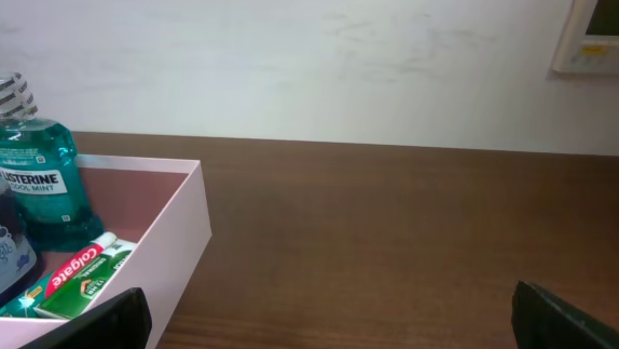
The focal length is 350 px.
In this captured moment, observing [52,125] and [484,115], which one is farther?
[484,115]

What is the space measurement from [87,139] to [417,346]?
62.0 cm

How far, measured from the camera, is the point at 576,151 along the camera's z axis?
0.606 m

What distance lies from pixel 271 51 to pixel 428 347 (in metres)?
0.467

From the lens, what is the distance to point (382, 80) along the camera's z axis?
1.871 ft

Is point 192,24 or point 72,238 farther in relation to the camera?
point 192,24

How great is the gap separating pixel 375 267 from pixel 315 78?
0.343 meters

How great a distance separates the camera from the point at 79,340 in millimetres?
68

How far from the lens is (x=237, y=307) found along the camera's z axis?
307 mm

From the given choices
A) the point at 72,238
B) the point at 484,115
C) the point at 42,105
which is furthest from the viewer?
the point at 42,105

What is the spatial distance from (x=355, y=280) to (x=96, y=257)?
0.788 feet

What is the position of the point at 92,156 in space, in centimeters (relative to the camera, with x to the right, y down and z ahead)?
(-21.9, -1.8, 35.6)

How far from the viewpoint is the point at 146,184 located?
361 mm

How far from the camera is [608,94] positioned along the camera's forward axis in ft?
1.809

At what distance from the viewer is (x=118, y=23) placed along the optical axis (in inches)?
21.98

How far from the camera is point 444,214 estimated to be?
43.9 cm

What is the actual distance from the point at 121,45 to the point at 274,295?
49.3cm

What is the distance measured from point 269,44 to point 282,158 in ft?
0.591

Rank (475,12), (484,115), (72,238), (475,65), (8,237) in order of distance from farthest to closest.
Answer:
1. (484,115)
2. (475,65)
3. (475,12)
4. (72,238)
5. (8,237)

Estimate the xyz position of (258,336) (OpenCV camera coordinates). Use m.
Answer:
(-0.041, 0.131, 0.281)

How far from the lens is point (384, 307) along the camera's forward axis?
0.308 meters

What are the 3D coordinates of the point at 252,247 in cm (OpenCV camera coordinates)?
(-6.0, 7.9, 37.7)

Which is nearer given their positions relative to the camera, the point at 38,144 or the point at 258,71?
the point at 38,144
